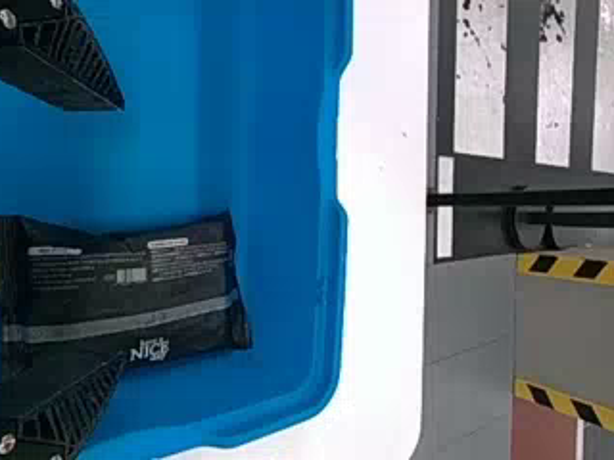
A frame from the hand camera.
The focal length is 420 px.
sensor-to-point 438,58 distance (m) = 1.67
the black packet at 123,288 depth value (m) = 0.20
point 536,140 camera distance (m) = 2.20
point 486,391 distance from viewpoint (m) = 1.99
